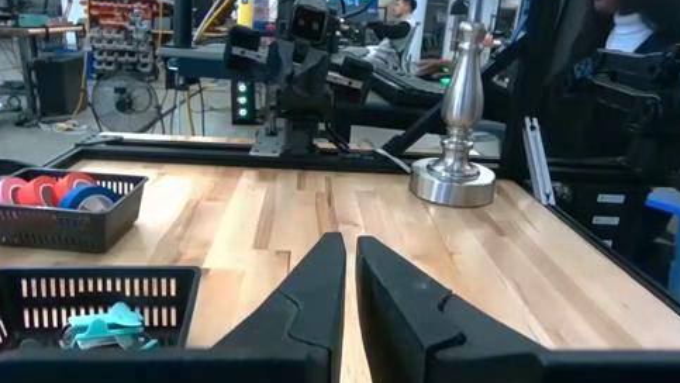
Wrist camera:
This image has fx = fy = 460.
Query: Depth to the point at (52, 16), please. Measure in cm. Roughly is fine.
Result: 302 cm
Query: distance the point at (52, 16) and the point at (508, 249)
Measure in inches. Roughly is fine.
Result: 143 in
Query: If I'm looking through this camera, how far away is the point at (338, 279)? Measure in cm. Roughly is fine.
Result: 8 cm
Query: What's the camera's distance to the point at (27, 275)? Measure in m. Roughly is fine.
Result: 0.28 m
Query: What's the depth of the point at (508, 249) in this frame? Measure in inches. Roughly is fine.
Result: 16 in
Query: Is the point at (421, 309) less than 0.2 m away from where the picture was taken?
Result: yep
